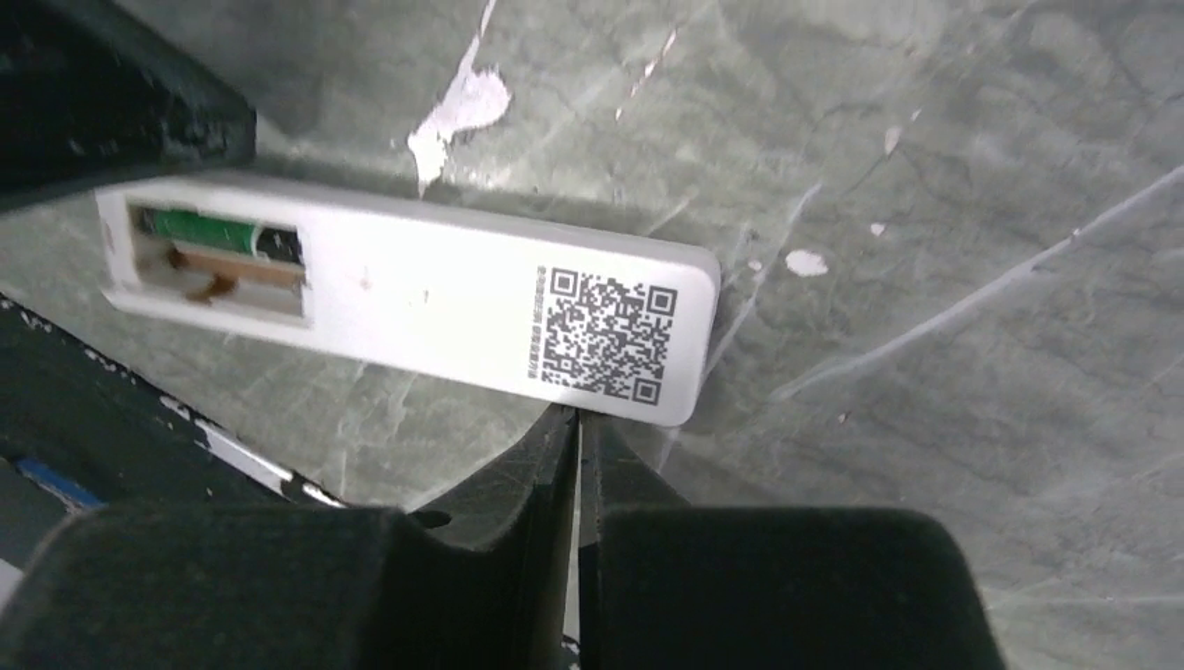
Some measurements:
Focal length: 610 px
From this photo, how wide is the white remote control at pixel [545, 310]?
0.038 m.
